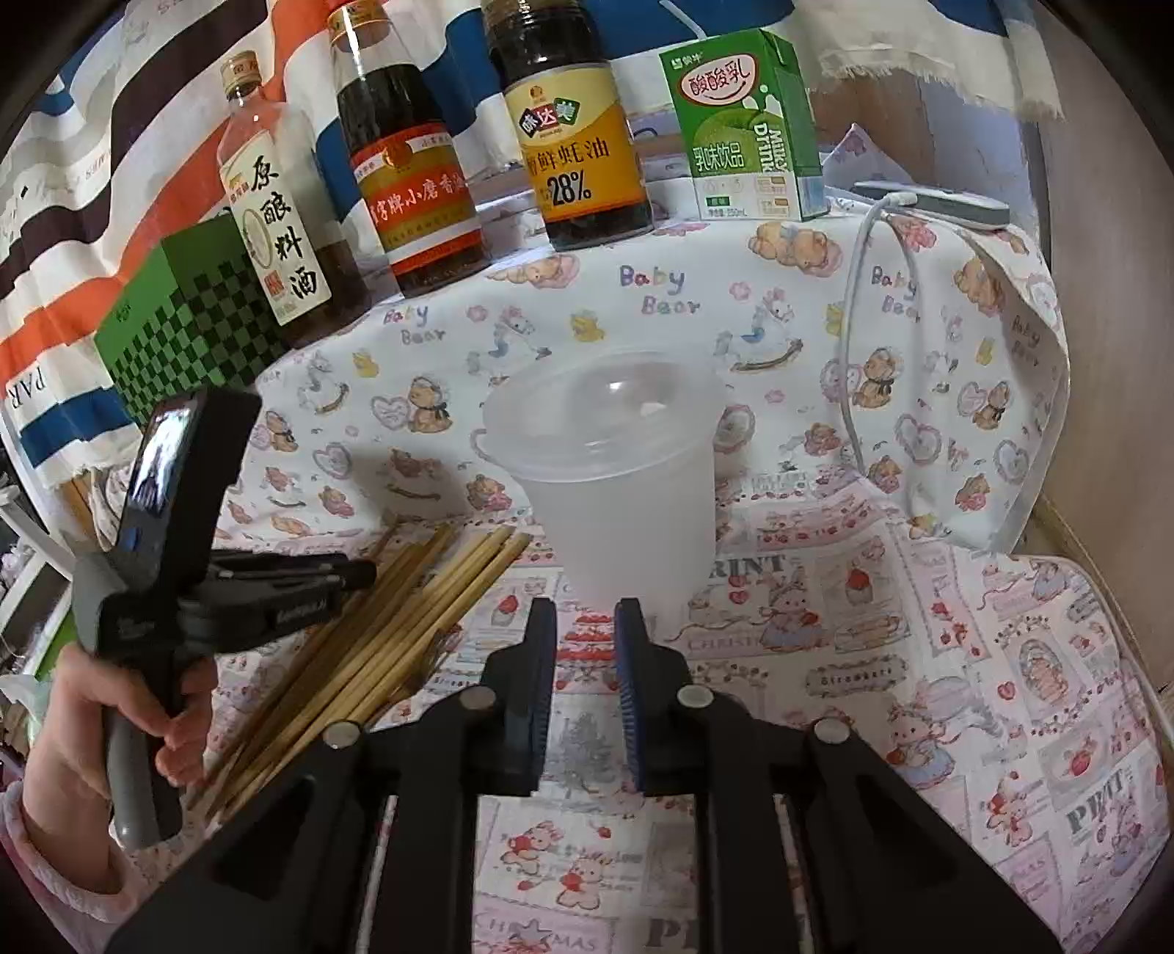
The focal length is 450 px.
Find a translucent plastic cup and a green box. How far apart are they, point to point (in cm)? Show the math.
Translucent plastic cup: pixel (605, 439), depth ≈ 13.7 cm
Green box: pixel (764, 153), depth ≈ 15.6 cm
Difference in the image plane ≈ 16.7 cm
Depth difference = 15.6 - 13.7 = 1.9 cm
Straight-line distance = sqrt(difference in the image plane^2 + depth difference^2) = sqrt(16.7^2 + 1.9^2) = 16.8 cm
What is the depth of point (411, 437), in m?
0.265
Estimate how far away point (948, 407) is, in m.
0.187
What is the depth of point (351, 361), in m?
0.233
